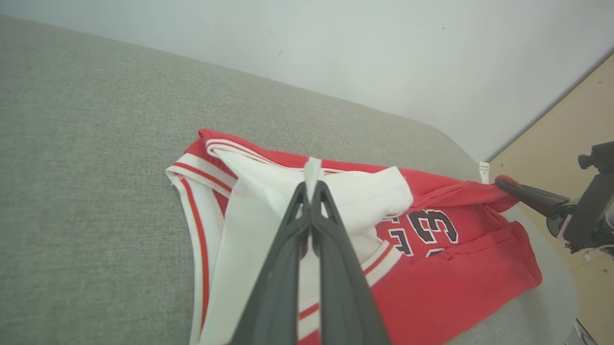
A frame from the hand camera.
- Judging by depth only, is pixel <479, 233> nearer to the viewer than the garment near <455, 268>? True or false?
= False.
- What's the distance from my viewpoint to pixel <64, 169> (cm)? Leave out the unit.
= 14
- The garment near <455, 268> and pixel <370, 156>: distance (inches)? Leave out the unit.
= 6
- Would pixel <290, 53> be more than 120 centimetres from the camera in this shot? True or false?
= False.
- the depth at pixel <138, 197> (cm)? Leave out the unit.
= 14
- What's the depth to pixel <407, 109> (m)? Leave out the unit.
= 0.75
